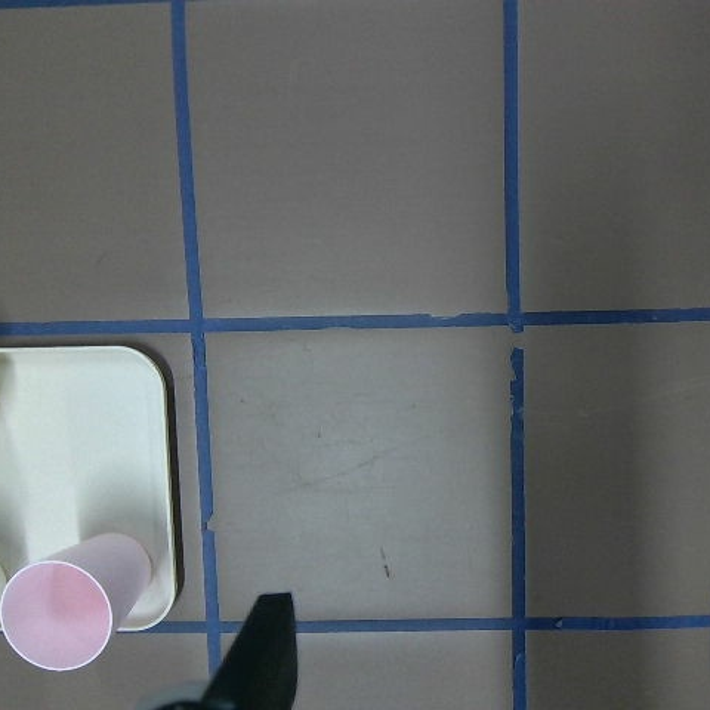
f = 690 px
Please give the horizontal and the vertical move that line up the jaws with the pink cup seen at [58, 616].
left: 28.1 cm, then down: 15.3 cm
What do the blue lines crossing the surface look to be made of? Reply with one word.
Tape
The pink cup seen at [58, 616] — how far ahead of the fingertips along the approach axis?
~29.0 cm
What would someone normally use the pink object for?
It is a cup, normally used for drinking.
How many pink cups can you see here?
There is one pink cup.
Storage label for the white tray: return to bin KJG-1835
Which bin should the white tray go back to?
The white tray should go back to bin KJG-1835.
